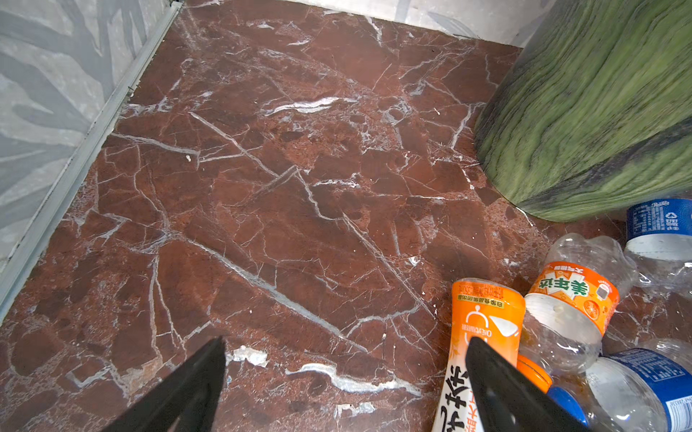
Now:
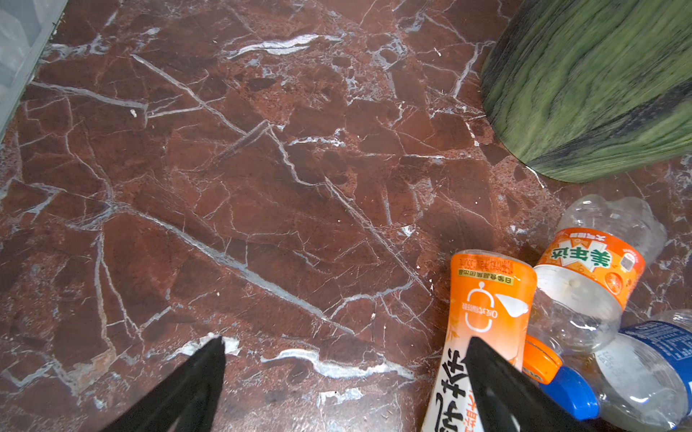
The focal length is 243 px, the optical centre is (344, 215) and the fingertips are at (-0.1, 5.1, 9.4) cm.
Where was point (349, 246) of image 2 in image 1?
[363, 272]
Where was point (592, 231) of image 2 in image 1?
[572, 265]
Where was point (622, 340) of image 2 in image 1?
[607, 363]
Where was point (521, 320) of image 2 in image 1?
[512, 340]
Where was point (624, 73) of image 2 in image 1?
[581, 140]
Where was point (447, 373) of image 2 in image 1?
[450, 387]
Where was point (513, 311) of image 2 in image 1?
[505, 331]
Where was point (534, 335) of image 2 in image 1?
[528, 356]
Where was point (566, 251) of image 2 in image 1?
[551, 282]
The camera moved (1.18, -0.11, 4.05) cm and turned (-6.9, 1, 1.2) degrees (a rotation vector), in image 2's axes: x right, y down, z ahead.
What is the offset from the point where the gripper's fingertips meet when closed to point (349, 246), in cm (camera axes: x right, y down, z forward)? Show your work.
In image 1: (363, 272)
Lens distortion: small
Corrected for the turn = (363, 272) rotated by (6.9, -1, -1.2) degrees = (359, 241)
Shift in x = 359 - 349 = 10 px
Pixels from centre = 359 - 344 = 15 px
Depth = (focal length · move right - pixels from centre · move ahead) / shift = (243 · 1.18 - 15 · 4.05) / 10 = (286.74 - 60.75) / 10 = 225.99 / 10 = 22.6 cm
Right of the camera ≈ 0.4 cm
Down from the camera ≈ 2.7 cm
From the fingertips = (right, down, depth) - fingertips = (0.4, 2.7, 22.6) - (-0.1, 5.1, 9.4) = (0.5, -2.4, 13.2) cm
Between the fingers? no
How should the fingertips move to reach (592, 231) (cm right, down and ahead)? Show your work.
In image 1: (572, 265)
Lens distortion: small
Corrected for the turn = (572, 265) rotated by (6.9, -1, -1.2) degrees = (561, 230)
Shift in x = 561 - 592 = -31 px
Pixels from centre = 561 - 344 = 217 px
Depth = (focal length · move right - pixels from centre · move ahead) / shift = (243 · 1.18 - 217 · 4.05) / (-31) = (286.74 - 878.85) / (-31) = -592.11 / (-31) = 19.1 cm
Right of the camera = (x - centre x) · depth / focal length = (592 - 344) · 19.1 / 243 = 19.5 cm
Down from the camera = (y - centre y) · depth / focal length = (231 - 215) · 19.1 / 243 = 1.3 cm
From the fingertips = (right, down, depth) - fingertips = (19.5, 1.3, 19.1) - (-0.1, 5.1, 9.4) = (19.6, -3.8, 9.7) cm
Between the fingers? no
